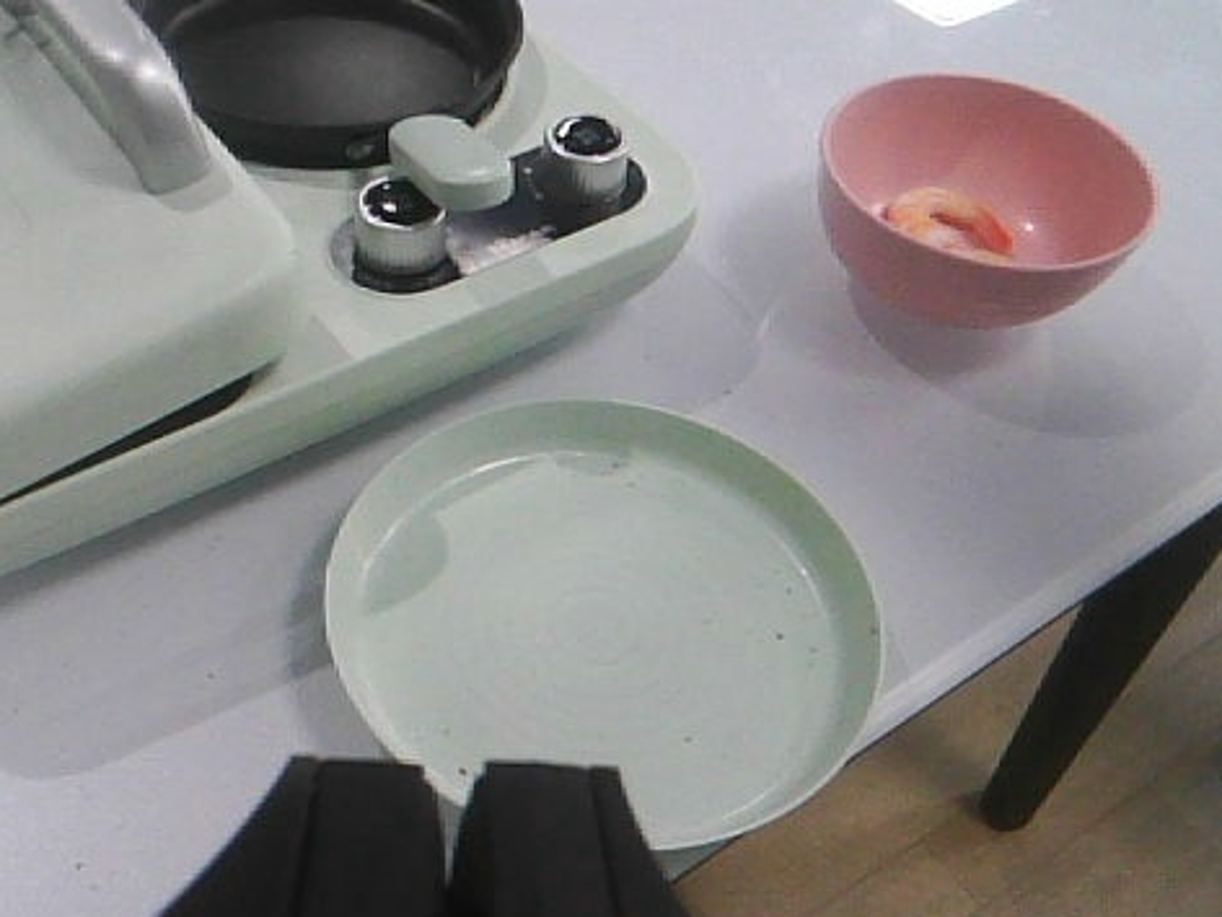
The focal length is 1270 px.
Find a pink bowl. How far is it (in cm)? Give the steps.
Pixel: (1065, 182)
Opposite edges: (822, 200), (1155, 200)
Apparent size = 1155 - 822 = 333 px
Actual size ≈ 13.3 cm
Depth = focal length × actual size / apparent size = 1270 × 13.3 / 333 = 50.7 cm
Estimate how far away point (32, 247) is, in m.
0.392
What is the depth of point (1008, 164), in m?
0.571
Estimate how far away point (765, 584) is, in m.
0.451
